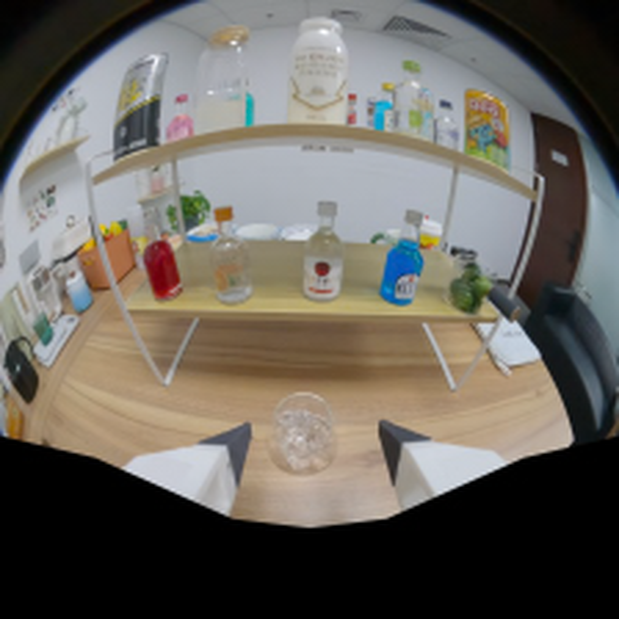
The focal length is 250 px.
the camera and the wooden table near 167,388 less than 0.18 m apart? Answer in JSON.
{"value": false}
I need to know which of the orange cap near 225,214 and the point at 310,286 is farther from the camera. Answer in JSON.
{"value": "point at 310,286"}
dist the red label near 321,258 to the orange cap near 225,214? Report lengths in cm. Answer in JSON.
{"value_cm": 9.8}
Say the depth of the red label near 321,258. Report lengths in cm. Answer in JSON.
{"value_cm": 21.8}
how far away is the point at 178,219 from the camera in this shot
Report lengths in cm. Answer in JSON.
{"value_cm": 36.0}
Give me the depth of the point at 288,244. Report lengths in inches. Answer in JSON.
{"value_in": 14.8}
